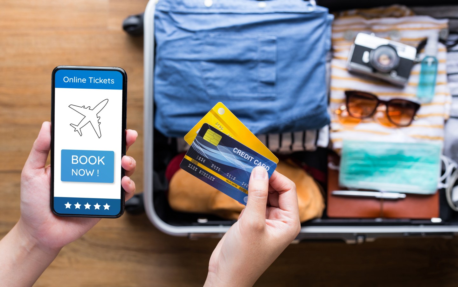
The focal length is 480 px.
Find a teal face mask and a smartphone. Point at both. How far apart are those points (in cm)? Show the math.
Teal face mask: pixel (390, 167), depth: about 76.5 cm
Smartphone: pixel (88, 141), depth: about 58.5 cm
Offset in the image plane: about 43.2 cm
Depth offset = 76.5 - 58.5 = 18.0 cm
Total distance = sqrt(offset in the image plane^2 + depth offset^2) = sqrt(43.2^2 + 18.0^2) = 46.8 cm
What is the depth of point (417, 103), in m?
0.756
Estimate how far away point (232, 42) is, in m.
0.682
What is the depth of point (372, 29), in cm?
78.1
